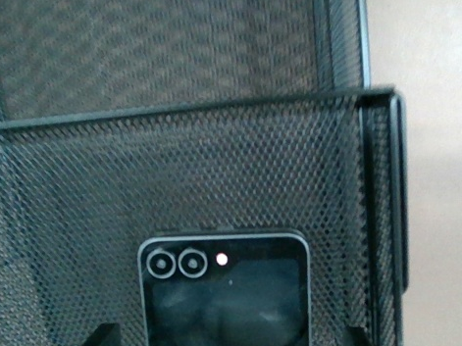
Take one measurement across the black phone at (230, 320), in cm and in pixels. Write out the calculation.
Actual span ≈ 7.1 cm
Endpoints: (145, 323), (309, 318)
Span in pixels = sqrt((309 - 145)^2 + (323 - 318)^2) = 164 px
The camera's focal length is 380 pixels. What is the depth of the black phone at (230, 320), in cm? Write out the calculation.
Depth = focal length * actual span / span in pixels = 380 * 7.1 / 164 = 16.5 cm
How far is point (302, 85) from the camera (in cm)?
27.9
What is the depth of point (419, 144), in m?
0.290
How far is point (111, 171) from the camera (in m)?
0.278
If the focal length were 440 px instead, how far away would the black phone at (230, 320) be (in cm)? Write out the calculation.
Depth = focal length * actual span / span in pixels = 440 * 7.1 / 164 = 19.0 cm
